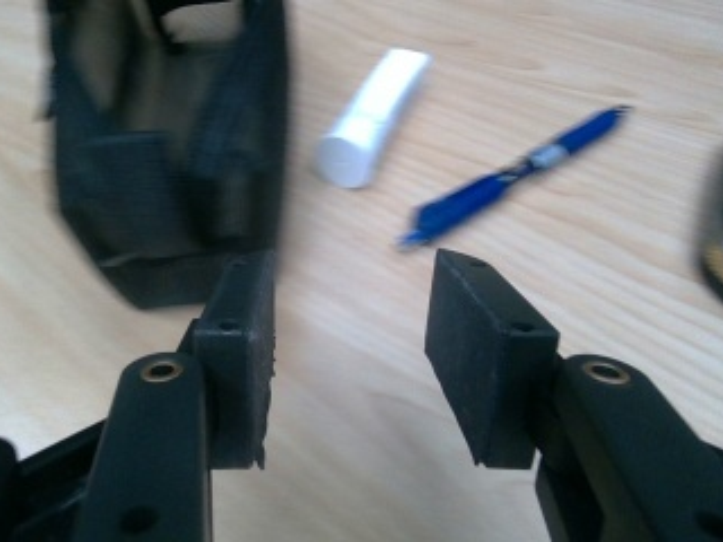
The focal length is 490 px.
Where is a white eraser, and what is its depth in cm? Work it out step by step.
Pixel: (353, 143)
Edge pixels: (351, 104), (394, 125)
Span in the image = √((394 − 351)² + (125 − 104)²) = 48 px
True span ≈ 2.1 cm
Distance = focal length × true span ÷ span in the image = 490 × 2.1 ÷ 48 = 21.4 cm
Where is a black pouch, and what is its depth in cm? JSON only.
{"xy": [170, 82], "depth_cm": 27.4}
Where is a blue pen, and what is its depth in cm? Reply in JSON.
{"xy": [443, 213], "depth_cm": 19.7}
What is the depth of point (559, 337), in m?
0.07
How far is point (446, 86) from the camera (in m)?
0.27
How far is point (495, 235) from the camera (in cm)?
20.1
